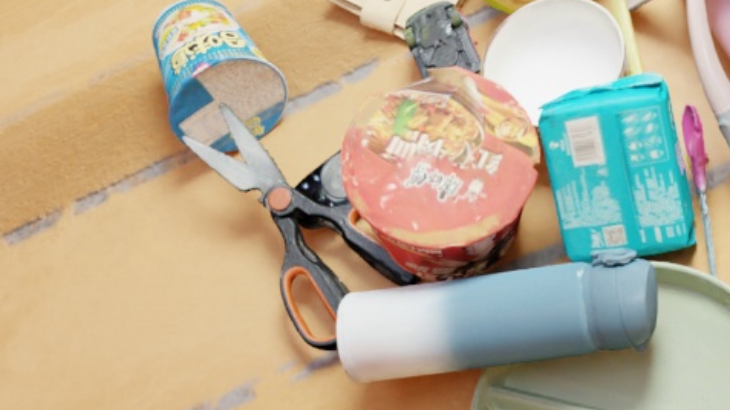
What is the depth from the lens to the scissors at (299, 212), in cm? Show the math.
Opposite edges: (211, 105), (340, 306)
Physical size parallel to the image plane ≈ 18.4 cm
Size in the image = sqrt((340 - 211)^2 + (306 - 105)^2) = 239 px
Focal length ≈ 1400 px
Depth = focal length * physical size / size in the image = 1400 * 18.4 / 239 = 107.8 cm
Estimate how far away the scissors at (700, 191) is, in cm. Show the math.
Opposite edges: (686, 104), (716, 274)
Physical size parallel to the image plane ≈ 12.2 cm
Size in the image = sqrt((716 - 686)^2 + (274 - 104)^2) = 173 px
Depth = focal length * physical size / size in the image = 1400 * 12.2 / 173 = 98.7 cm
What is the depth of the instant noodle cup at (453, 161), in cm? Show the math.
Opposite edges: (439, 68), (439, 281)
Physical size parallel to the image plane ≈ 15.3 cm
Size in the image = 281 - 68 = 213 px
Depth = focal length * physical size / size in the image = 1400 * 15.3 / 213 = 100.6 cm
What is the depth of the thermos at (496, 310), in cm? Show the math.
Opposite edges: (336, 338), (658, 296)
Physical size parallel to the image plane ≈ 22.1 cm
Size in the image = sqrt((658 - 336)^2 + (338 - 296)^2) = 325 px
Depth = focal length * physical size / size in the image = 1400 * 22.1 / 325 = 95.2 cm
